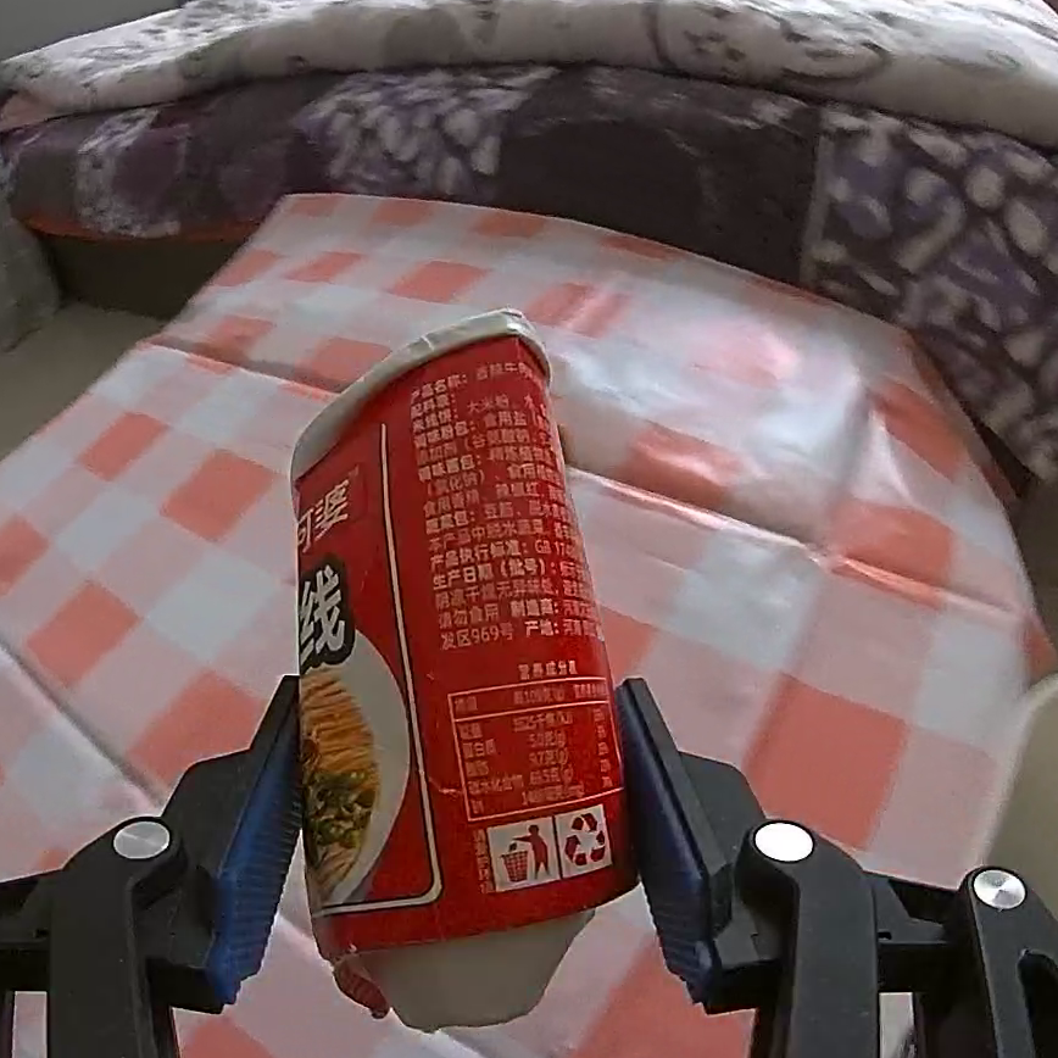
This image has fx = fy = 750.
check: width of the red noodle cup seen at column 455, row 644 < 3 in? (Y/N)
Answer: Y
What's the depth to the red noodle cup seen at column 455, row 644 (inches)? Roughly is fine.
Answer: 4
